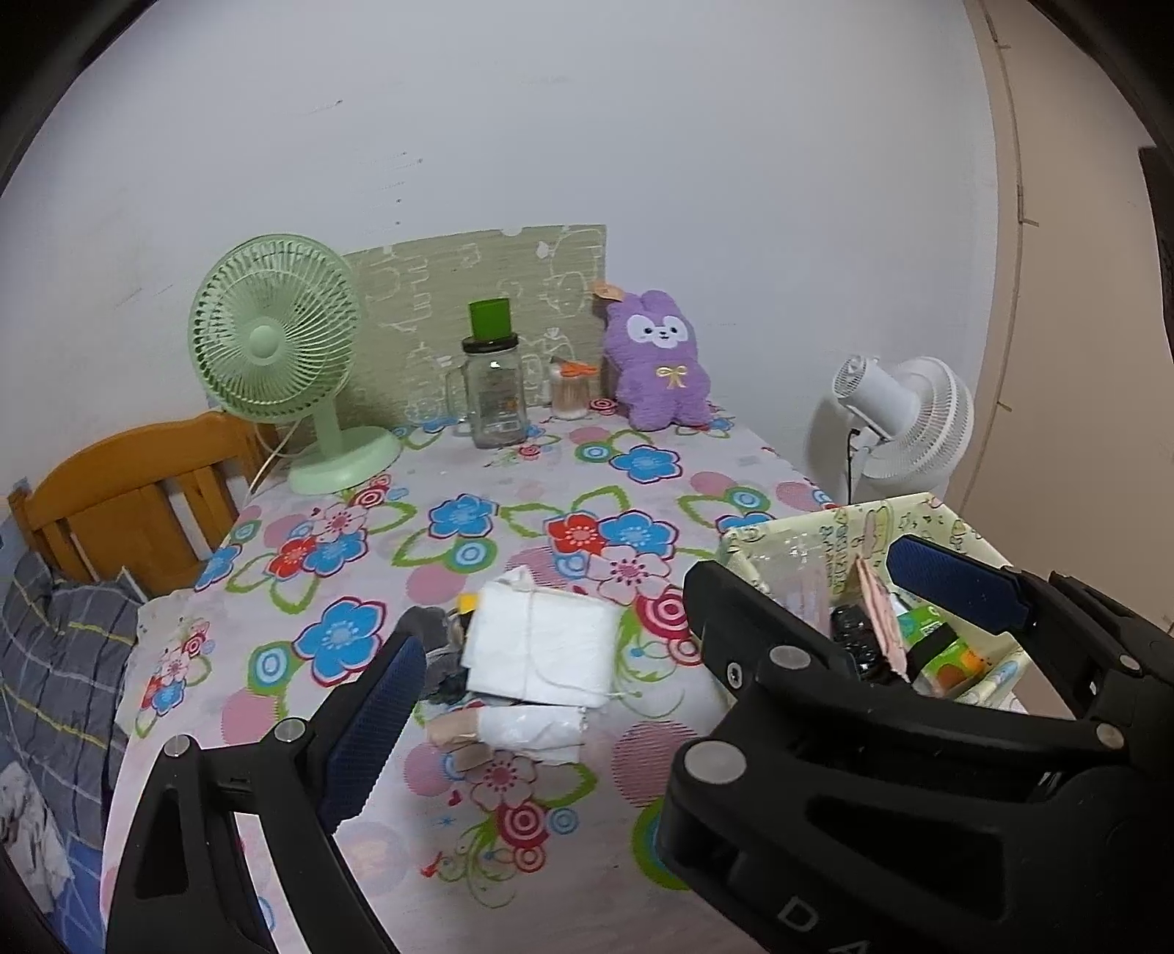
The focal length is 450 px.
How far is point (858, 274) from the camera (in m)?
0.687
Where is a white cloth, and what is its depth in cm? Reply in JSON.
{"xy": [536, 643], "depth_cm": 25.8}
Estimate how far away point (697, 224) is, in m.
0.596
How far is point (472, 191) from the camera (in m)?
0.501
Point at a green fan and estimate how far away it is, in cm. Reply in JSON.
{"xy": [275, 310], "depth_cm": 33.4}
